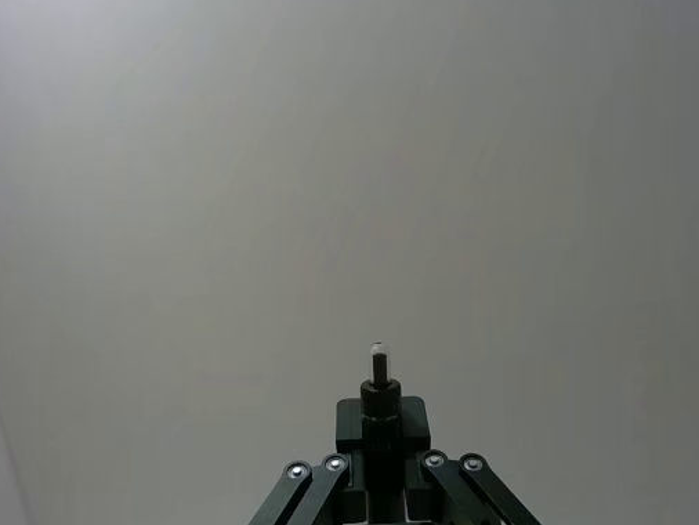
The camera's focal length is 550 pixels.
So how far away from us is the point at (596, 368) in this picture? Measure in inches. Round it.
about 12in
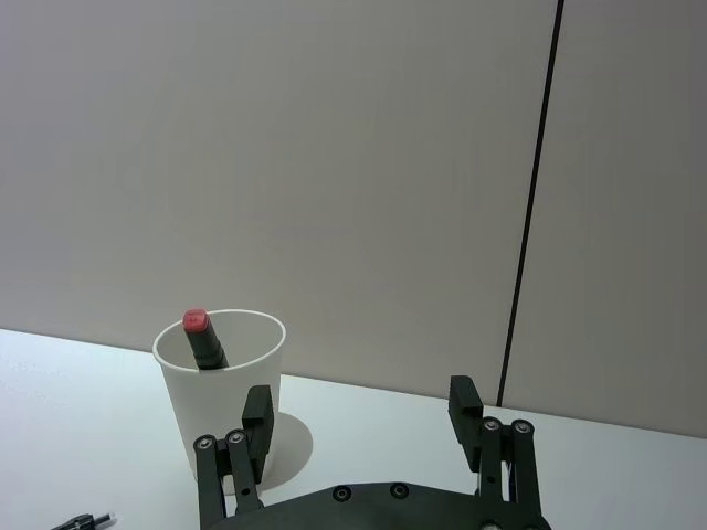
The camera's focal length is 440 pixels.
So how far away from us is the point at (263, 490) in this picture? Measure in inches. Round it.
about 13in
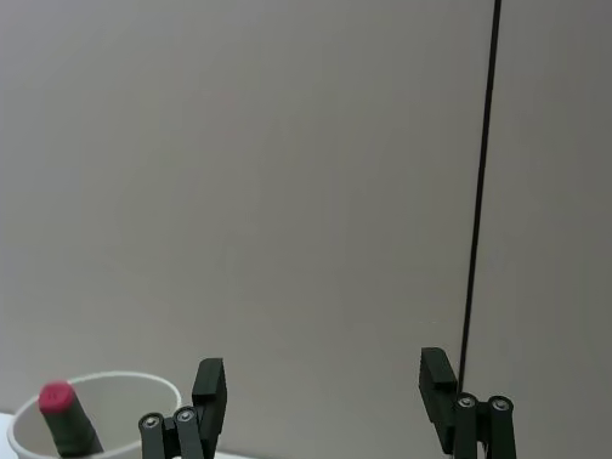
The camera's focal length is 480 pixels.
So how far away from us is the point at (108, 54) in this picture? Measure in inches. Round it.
about 14in
